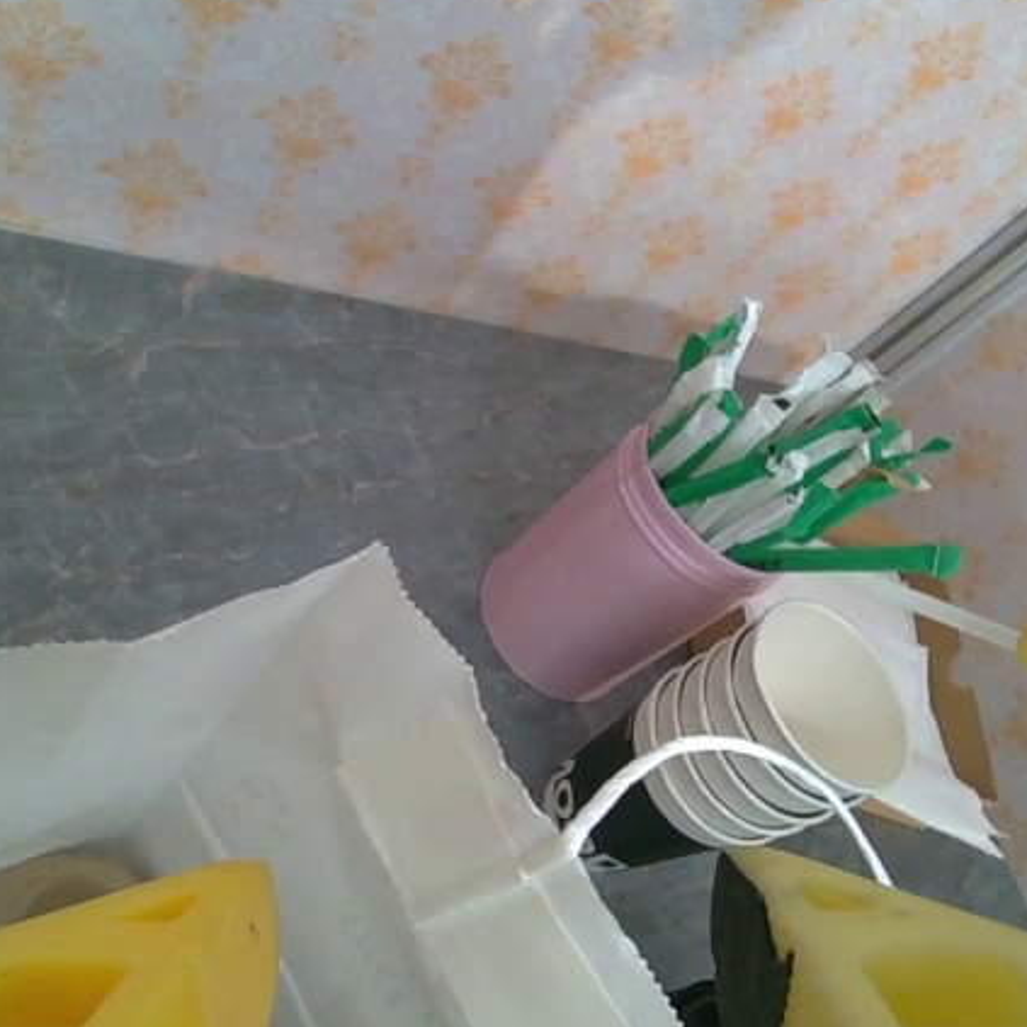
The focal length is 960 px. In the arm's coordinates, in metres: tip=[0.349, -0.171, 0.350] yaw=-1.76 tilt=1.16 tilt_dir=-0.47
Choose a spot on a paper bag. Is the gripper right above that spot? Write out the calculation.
Paper bag: at (302, 729)
Spot straight below the gripper: below the picture
Gap right in the picture ≈ 0.024 m
Gap up in the picture ≈ 0.075 m
Picture right, in the arm's axes = (cos(yaw), sin(yaw)) = (cos(-1.76), sin(-1.76)) = (-0.188, -0.982)
Picture up, in the arm's axes = (-sin(yaw), cos(yaw)) = (0.982, -0.188)
Move = gap right * picture right + gap up * picture up = 0.024 * (-0.188, -0.982) + 0.075 * (0.982, -0.188) = (0.069, -0.038) m
Goal = tip + move = (0.349, -0.171) + (0.069, -0.038) = (0.418, -0.209) m
Length of the move = sqrt(0.069^2 + (-0.038)^2) = 0.079 m
Lined up (within 0.02 m)? 0.079 >= 0.02, so no
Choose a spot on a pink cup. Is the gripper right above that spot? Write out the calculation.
Pink cup: at (608, 583)
Spot straight below the gripper: below the picture
Gap right in the picture ≈ 0.211 m
Gap up in the picture ≈ 0.240 m
Picture right, in the arm's axes = (cos(yaw), sin(yaw)) = (cos(-1.76), sin(-1.76)) = (-0.188, -0.982)
Picture up, in the arm's axes = (-sin(yaw), cos(yaw)) = (0.982, -0.188)
Move = gap right * picture right + gap up * picture up = 0.211 * (-0.188, -0.982) + 0.240 * (0.982, -0.188) = (0.196, -0.252) m
Goal = tip + move = (0.349, -0.171) + (0.196, -0.252) = (0.545, -0.423) m
Length of the move = sqrt(0.196^2 + (-0.252)^2) = 0.319 m
Lined up (within 0.02 m)? 0.319 >= 0.02, so no
